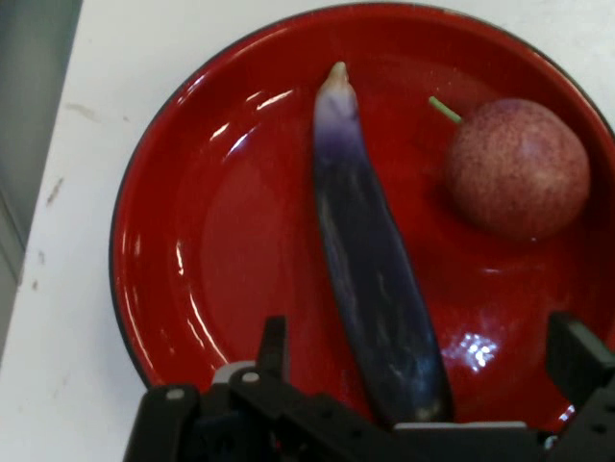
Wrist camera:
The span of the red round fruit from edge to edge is six centimetres.
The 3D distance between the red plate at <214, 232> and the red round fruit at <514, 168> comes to sixteen centimetres.
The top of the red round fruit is six centimetres above the table.
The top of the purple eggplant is four centimetres above the table.
